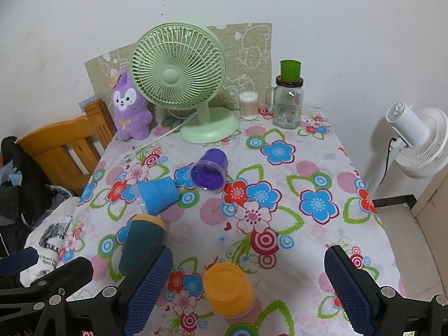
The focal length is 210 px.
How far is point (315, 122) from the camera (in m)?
0.607
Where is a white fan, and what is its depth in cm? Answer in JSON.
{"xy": [419, 137], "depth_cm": 53.9}
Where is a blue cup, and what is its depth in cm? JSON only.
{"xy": [156, 194], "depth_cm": 38.1}
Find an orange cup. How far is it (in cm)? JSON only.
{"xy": [228, 294], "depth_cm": 23.4}
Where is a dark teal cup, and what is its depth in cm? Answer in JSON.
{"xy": [142, 242], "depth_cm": 31.5}
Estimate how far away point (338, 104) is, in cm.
67.9
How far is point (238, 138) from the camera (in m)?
0.566
